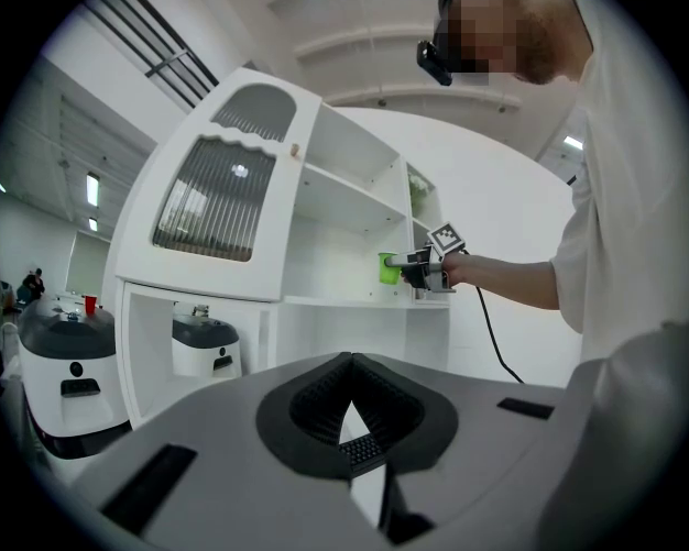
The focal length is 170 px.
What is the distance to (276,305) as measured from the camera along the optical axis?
0.29 metres

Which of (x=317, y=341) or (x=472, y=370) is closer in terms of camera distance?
(x=472, y=370)

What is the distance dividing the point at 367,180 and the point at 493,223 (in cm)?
75.2

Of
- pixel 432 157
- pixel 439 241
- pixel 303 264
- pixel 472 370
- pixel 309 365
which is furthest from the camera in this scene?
pixel 432 157

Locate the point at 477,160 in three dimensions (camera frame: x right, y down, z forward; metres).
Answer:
(0.871, -0.759, 0.773)

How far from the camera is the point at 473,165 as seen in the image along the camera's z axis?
789 millimetres

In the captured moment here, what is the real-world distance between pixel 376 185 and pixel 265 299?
2.342 ft

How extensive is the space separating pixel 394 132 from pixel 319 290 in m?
1.41

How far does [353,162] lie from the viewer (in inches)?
26.43

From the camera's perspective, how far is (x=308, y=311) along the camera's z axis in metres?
1.07

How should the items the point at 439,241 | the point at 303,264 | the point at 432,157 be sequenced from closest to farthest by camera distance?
the point at 439,241 < the point at 303,264 < the point at 432,157

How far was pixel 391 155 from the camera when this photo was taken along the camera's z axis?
613 mm

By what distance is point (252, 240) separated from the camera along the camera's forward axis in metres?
0.28

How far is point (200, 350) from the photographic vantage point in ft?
2.38

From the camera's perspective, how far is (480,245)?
0.74 meters

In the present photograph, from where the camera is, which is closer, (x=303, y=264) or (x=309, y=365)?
(x=309, y=365)

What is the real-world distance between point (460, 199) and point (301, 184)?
932 mm

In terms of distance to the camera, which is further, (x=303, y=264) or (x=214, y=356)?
(x=214, y=356)

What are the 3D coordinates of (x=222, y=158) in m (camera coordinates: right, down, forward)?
(-0.248, -0.234, 0.250)

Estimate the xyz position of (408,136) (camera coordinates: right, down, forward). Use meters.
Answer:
(0.504, -1.095, 1.023)

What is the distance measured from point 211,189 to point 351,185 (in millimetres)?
338

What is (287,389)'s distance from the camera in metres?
0.06

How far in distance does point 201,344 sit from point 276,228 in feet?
3.13
